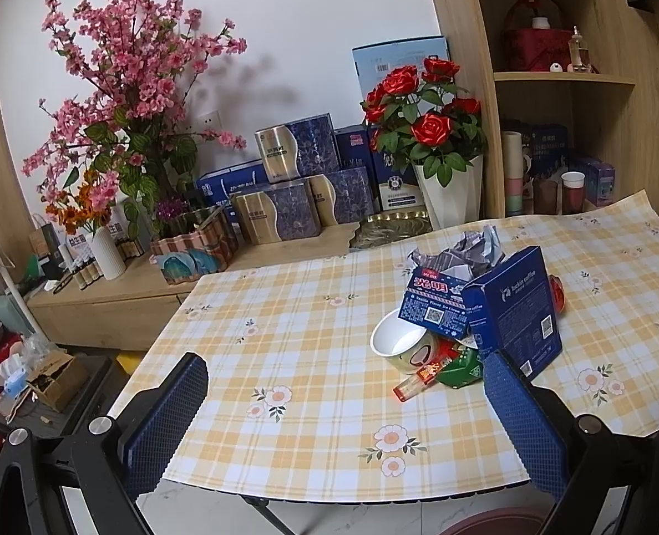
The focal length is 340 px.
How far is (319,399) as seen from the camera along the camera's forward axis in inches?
17.13

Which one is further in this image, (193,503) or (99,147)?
(99,147)

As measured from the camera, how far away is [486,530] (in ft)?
1.173

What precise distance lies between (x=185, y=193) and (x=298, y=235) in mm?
421

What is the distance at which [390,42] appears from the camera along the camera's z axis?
78.4cm

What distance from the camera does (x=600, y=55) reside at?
0.557m

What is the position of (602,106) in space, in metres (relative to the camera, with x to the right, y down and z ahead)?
(0.761, -0.445, 0.646)

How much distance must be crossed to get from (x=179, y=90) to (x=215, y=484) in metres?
1.174

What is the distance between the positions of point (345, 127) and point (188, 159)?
565 millimetres

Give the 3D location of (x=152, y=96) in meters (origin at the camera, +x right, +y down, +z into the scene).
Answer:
(-0.521, -0.489, 0.806)

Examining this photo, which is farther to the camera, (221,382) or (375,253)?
(375,253)

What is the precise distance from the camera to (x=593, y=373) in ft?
1.082

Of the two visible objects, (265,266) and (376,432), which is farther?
(265,266)

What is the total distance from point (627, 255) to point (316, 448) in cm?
67.7

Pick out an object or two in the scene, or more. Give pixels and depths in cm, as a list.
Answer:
- blue coffee box (514, 311): 34.4 cm
- wooden sideboard (123, 297): 98.9 cm
- rose pot (450, 198): 73.3 cm

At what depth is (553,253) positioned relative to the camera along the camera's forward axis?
0.578 metres

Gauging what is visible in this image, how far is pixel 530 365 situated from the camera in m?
0.356

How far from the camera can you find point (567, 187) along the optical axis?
2.280 ft
